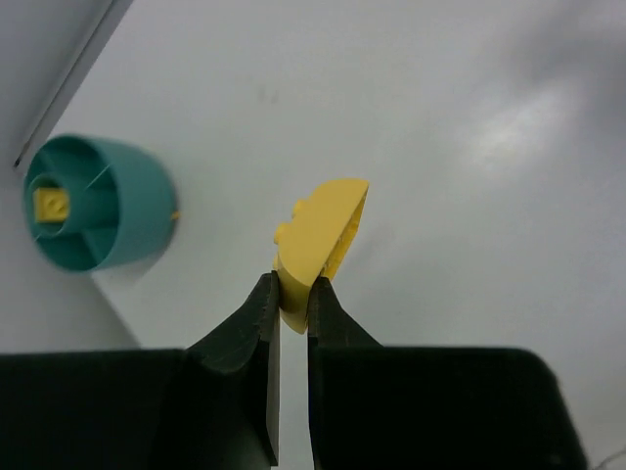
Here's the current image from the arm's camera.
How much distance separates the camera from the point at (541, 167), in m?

0.328 m

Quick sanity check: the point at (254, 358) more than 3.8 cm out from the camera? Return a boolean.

true

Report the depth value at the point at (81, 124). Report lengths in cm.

51.3 cm

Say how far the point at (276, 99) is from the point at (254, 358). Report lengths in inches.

15.0 in

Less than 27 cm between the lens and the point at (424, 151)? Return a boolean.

false

